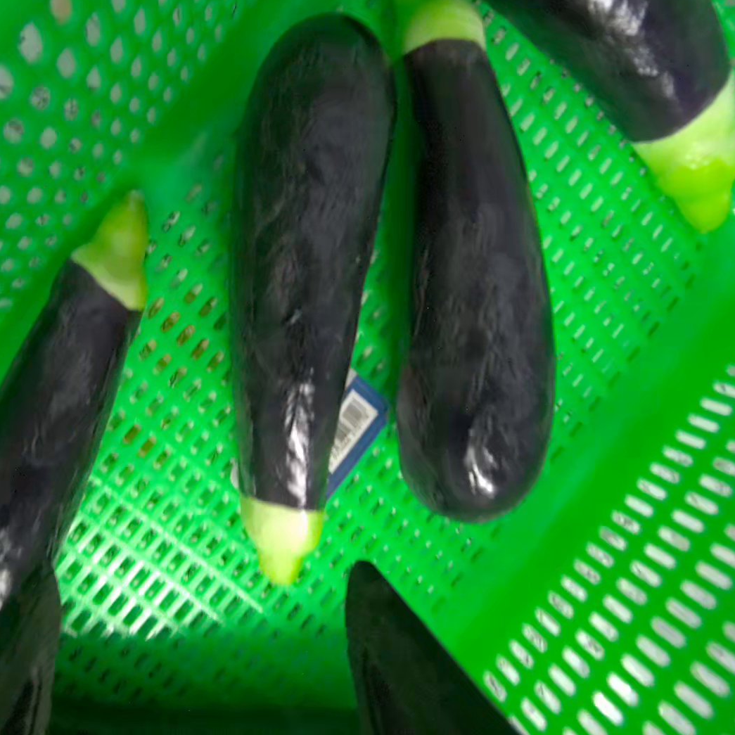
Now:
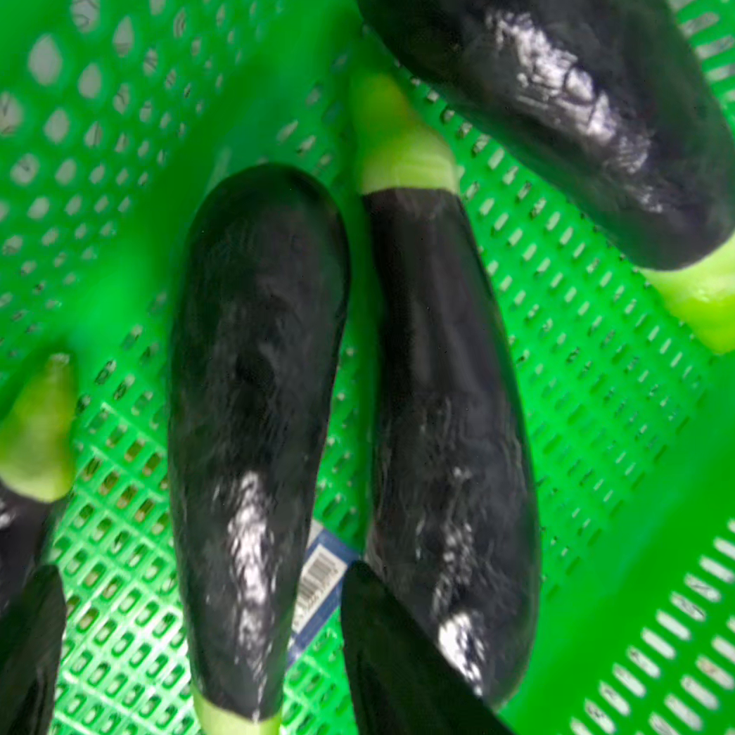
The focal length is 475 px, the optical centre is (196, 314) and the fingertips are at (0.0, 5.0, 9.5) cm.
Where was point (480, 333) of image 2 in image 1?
[505, 160]
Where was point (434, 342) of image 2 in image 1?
[467, 166]
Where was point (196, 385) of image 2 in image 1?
[268, 187]
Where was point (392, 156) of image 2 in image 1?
[431, 15]
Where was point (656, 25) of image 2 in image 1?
out of view
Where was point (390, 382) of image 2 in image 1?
[428, 209]
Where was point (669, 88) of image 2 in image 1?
out of view
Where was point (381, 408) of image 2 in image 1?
[418, 240]
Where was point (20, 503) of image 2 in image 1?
[108, 302]
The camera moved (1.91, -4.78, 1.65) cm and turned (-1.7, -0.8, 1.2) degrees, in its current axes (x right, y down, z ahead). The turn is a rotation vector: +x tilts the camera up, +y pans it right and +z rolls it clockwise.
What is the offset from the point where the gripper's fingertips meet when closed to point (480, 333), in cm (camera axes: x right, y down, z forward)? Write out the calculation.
In image 1: (505, 160)
Lens distortion: small
Corrected for the turn = (505, 160) rotated by (1.7, 0.8, -1.2) degrees = (514, 136)
Parallax in y = 136 - 333 = -197 px
Pixels from centre = 136 - 314 = -178 px
Depth = (focal length * move down - pixels from centre * move ahead) / parallax = (475 * (-4.78) - (-178) * 1.65) / (-197) = (-2270.5 - (-293.7)) / (-197) = -1976.8 / (-197) = 10.0 cm
Right of the camera = (x - centre x) * depth / focal length = (480 - 196) * 10.0 / 475 = 6.0 cm
Down from the camera = (y - centre y) * depth / focal length = (333 - 314) * 10.0 / 475 = 0.4 cm
From the fingertips = (right, down, depth) - fingertips = (6.0, 0.4, 10.0) - (0.0, 5.0, 9.5) = (6.0, -4.6, 0.5) cm
Between the fingers? no
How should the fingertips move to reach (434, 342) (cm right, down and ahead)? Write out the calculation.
In image 1: (467, 166)
Lens distortion: small
Corrected for the turn = (467, 166) rotated by (1.7, 0.8, -1.2) degrees = (475, 143)
Parallax in y = 143 - 342 = -199 px
Pixels from centre = 143 - 314 = -171 px
Depth = (focal length * move down - pixels from centre * move ahead) / parallax = (475 * (-4.78) - (-171) * 1.65) / (-199) = (-2270.5 - (-282.15)) / (-199) = -1988.35 / (-199) = 10.0 cm
Right of the camera = (x - centre x) * depth / focal length = (434 - 196) * 10.0 / 475 = 5.0 cm
Down from the camera = (y - centre y) * depth / focal length = (342 - 314) * 10.0 / 475 = 0.6 cm
From the fingertips = (right, down, depth) - fingertips = (5.0, 0.6, 10.0) - (0.0, 5.0, 9.5) = (5.0, -4.4, 0.5) cm
Between the fingers? no
